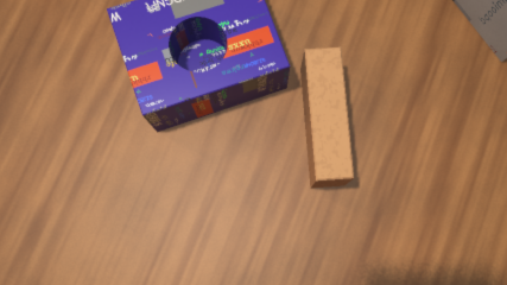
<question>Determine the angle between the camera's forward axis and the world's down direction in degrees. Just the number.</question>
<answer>12</answer>
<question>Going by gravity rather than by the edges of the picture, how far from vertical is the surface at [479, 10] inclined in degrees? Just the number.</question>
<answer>0</answer>
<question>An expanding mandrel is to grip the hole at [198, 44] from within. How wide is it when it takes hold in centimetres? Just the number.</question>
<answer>3</answer>
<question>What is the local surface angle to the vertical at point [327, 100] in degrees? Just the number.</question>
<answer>90</answer>
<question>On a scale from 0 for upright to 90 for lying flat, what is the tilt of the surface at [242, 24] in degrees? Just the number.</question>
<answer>90</answer>
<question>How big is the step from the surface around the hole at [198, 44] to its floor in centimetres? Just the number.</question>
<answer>3</answer>
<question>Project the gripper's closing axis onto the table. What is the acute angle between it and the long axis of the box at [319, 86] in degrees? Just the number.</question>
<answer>85</answer>
